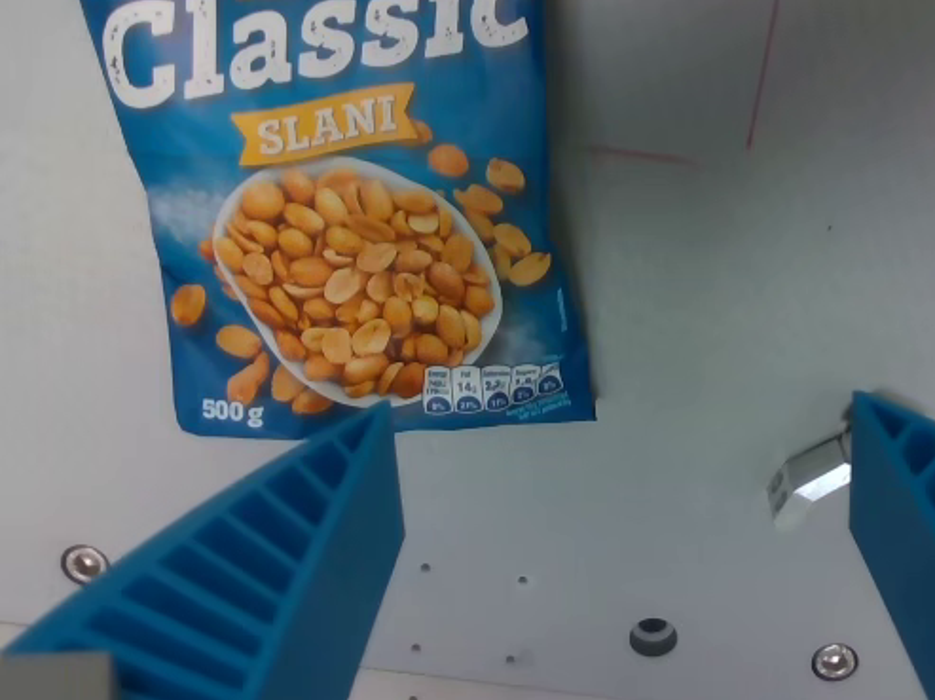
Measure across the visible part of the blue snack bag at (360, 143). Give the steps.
Actual size ≈ 12.1 cm
Endpoints: (135, 165), (545, 126)
Apparent size = √((545 − 135)² + (165 − 126)²) = 412 px
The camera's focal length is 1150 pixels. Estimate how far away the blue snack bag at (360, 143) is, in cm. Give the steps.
Distance from the camera = focal length × actual size ÷ apparent size = 1150 × 12.1 ÷ 412 = 33.8 cm
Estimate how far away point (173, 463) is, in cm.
40.7
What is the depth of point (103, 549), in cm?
42.2
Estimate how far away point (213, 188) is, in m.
0.337
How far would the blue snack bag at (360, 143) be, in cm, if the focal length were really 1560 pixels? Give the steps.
Distance from the camera = focal length × actual size ÷ apparent size = 1560 × 12.1 ÷ 412 = 45.8 cm
